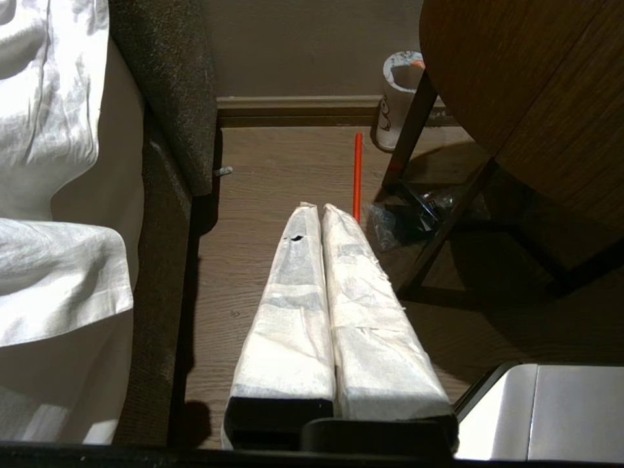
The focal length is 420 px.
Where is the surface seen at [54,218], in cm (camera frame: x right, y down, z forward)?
(-17.5, -1.0, 26.8)

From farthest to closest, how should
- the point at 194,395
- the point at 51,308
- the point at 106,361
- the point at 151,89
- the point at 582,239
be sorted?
the point at 582,239 → the point at 194,395 → the point at 151,89 → the point at 106,361 → the point at 51,308

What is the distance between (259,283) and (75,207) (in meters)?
0.491

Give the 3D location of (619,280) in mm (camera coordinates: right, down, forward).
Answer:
(564, 86, 809)

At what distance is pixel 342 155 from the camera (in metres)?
0.926

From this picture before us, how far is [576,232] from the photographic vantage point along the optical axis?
0.845 m

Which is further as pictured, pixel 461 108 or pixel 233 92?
pixel 233 92

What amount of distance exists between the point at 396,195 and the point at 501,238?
0.714 ft

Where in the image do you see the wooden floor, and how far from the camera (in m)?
[265, 169], 0.898 m

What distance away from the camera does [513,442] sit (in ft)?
1.418

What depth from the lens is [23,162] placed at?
21.6 cm

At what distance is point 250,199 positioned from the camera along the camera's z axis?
86.1 centimetres

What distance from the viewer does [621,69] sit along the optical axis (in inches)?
9.58

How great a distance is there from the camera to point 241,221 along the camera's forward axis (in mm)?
835

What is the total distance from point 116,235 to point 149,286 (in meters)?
0.255

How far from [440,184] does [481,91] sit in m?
0.586

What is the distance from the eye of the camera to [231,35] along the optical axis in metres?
0.722

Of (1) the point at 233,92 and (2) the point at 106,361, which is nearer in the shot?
(2) the point at 106,361
